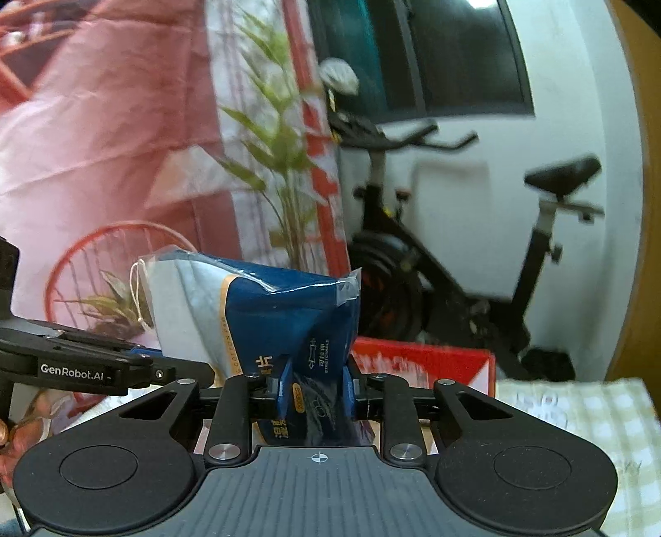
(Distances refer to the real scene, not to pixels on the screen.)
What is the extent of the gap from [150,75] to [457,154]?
41.55 inches

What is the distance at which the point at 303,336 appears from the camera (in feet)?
0.426

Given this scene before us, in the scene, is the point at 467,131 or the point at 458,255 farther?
the point at 458,255

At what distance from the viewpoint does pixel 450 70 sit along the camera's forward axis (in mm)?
974

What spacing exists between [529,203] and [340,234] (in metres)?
0.708

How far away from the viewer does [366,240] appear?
3.589 ft

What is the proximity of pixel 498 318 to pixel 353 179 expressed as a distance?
28.81 inches

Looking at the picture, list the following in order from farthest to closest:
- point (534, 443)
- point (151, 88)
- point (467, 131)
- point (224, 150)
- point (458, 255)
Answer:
point (458, 255), point (467, 131), point (224, 150), point (151, 88), point (534, 443)

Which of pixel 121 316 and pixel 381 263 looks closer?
pixel 121 316

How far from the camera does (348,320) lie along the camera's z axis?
0.125 metres

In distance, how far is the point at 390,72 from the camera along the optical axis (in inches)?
47.29

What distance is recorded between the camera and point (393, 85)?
121.7cm

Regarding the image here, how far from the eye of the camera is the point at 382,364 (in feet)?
1.167

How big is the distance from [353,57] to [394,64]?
0.918 ft

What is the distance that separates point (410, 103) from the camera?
1184 mm

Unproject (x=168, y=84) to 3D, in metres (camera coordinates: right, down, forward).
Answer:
(-0.341, -0.473, 0.540)

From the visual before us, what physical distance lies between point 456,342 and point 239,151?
3.079ft

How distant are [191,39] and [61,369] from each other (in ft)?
2.639

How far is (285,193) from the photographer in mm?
847

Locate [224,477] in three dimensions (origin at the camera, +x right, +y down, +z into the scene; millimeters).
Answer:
(-17, 36, 50)

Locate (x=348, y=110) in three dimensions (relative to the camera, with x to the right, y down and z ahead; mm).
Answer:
(164, -891, 1359)

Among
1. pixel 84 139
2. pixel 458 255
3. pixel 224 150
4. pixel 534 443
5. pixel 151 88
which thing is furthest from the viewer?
pixel 458 255

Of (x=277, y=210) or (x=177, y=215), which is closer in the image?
(x=177, y=215)
